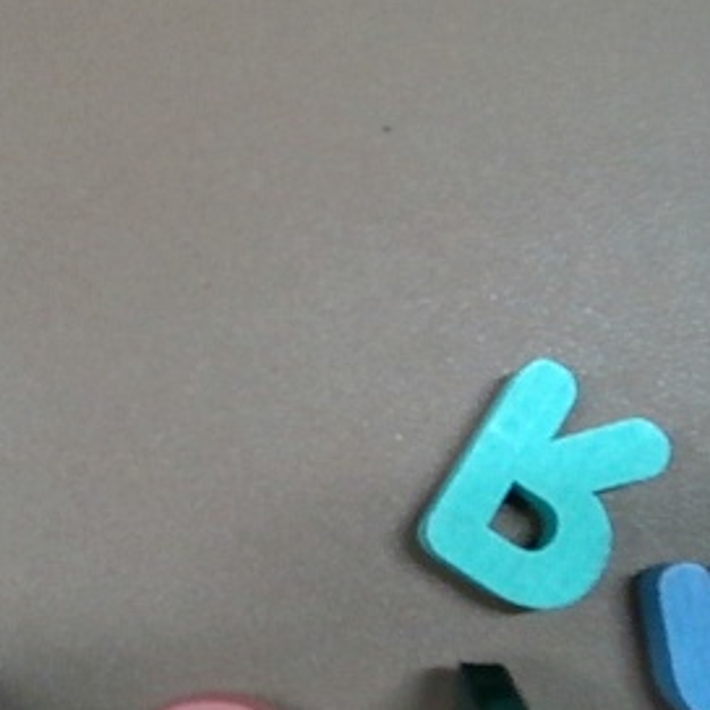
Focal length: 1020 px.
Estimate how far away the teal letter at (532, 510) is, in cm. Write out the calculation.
Actual size ≈ 2.8 cm
Edges: (482, 591), (582, 432)
Size in pixels = √((582 − 482)² + (591 − 432)²) = 188 px
Distance from the camera = focal length × actual size ÷ size in pixels = 1020 × 2.8 ÷ 188 = 15.2 cm
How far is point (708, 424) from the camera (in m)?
0.158
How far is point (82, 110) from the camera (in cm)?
16.6
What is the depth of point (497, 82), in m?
0.168
